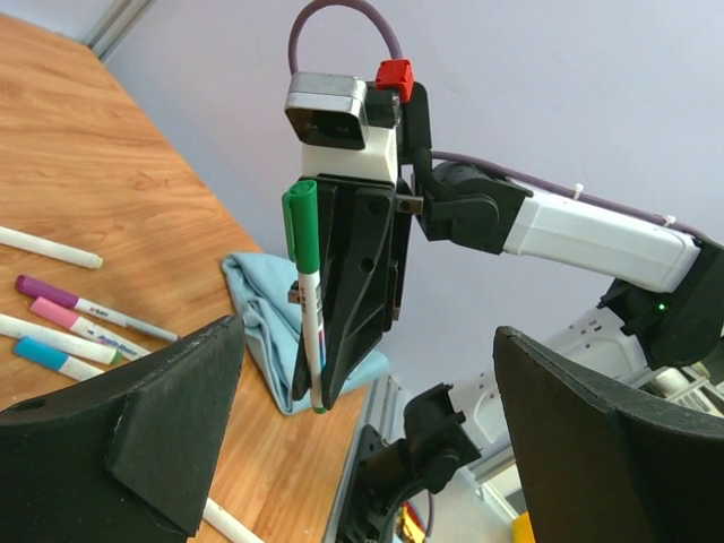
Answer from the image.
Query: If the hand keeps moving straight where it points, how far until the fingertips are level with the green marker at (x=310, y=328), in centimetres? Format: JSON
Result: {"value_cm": 3.8}
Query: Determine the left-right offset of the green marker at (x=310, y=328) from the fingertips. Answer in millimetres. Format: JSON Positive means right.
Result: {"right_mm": -29}
